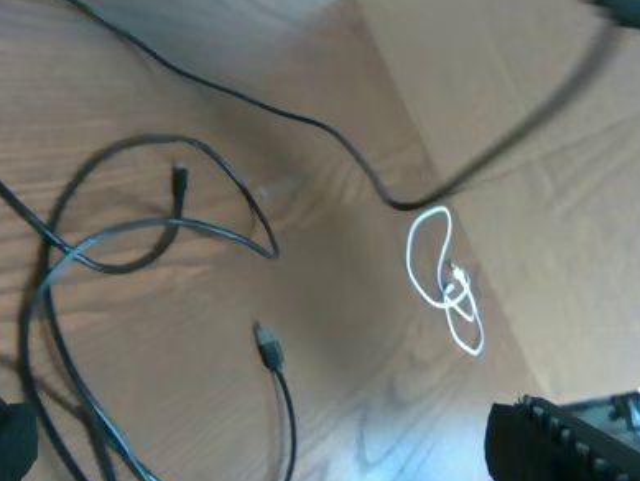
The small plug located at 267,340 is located thirty-three centimetres from the end effector's fingertips.
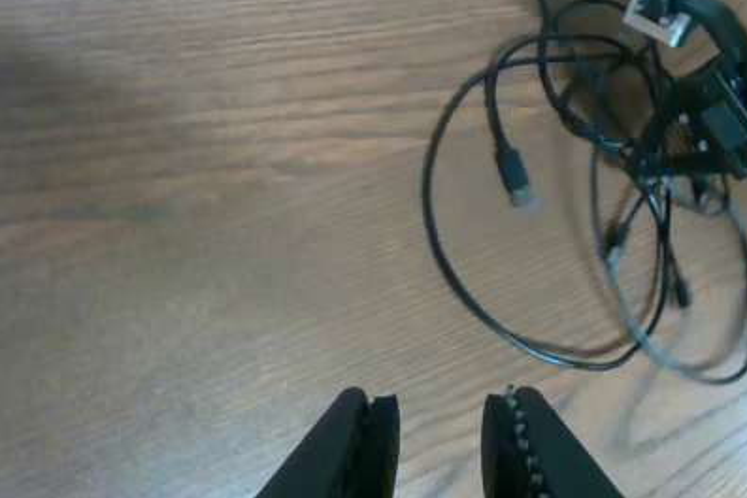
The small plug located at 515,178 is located thirty-two centimetres from the end effector's fingertips.
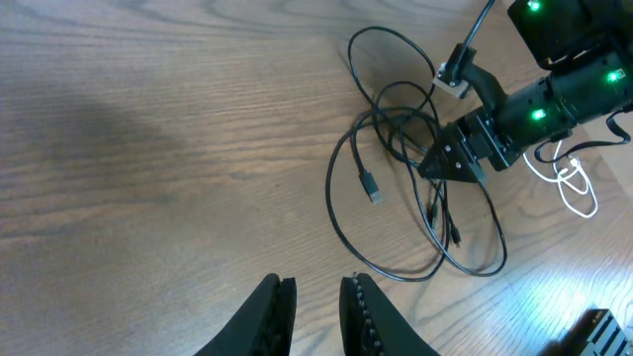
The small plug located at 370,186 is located thirty-four centimetres from the end effector's fingertips.
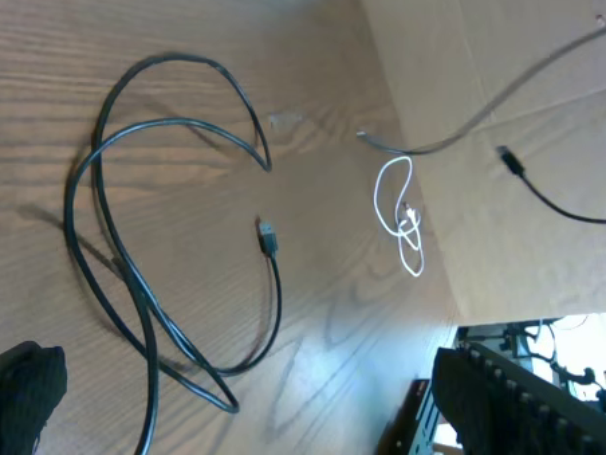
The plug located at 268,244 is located thirty-three centimetres from the end effector's fingertips.
